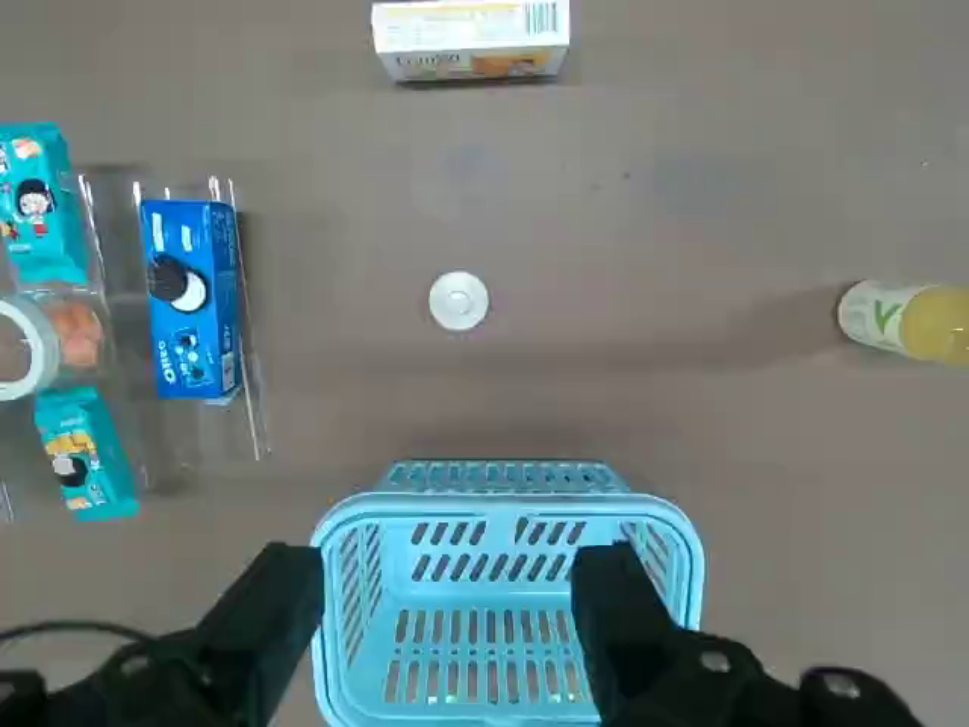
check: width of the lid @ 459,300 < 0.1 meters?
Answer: Yes
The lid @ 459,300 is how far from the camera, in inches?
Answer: 23.5
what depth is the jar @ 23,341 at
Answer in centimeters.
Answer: 43.0
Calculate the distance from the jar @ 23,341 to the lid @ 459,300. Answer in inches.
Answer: 14.2
